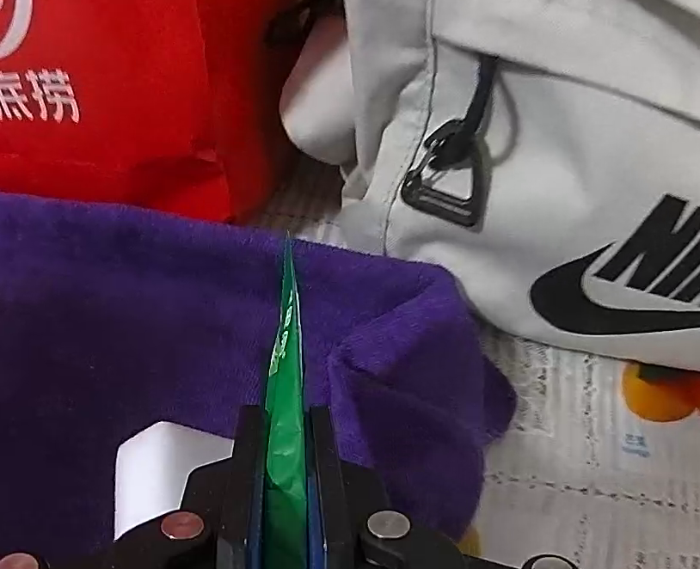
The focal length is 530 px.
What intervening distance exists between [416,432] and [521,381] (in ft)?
0.277

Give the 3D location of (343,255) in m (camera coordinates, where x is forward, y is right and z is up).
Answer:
(0.220, -0.003, 0.012)

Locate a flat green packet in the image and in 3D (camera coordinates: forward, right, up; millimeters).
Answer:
(285, 373), at (123, -15, -21)

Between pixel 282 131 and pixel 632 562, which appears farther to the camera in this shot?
pixel 282 131

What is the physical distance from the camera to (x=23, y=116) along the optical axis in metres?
0.216

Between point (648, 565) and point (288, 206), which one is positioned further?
point (288, 206)

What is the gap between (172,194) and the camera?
0.780ft

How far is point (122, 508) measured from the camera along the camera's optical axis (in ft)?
0.455

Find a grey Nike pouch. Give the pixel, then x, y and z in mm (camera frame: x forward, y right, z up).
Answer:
(618,149), at (164, 95, 46)

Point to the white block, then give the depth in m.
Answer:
(158, 476), 0.138 m

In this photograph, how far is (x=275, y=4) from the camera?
0.228 metres

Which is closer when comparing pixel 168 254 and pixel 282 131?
pixel 168 254

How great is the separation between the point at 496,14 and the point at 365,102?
6.8 centimetres

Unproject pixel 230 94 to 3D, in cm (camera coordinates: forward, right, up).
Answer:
(21.2, -5.0, 8.1)

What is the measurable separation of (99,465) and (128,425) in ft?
0.071

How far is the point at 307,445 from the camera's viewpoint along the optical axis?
0.335 feet

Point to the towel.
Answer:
[119, 321]

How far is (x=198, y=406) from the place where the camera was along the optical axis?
0.677 ft

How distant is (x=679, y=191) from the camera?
0.536 ft

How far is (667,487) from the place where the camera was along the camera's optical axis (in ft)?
0.638
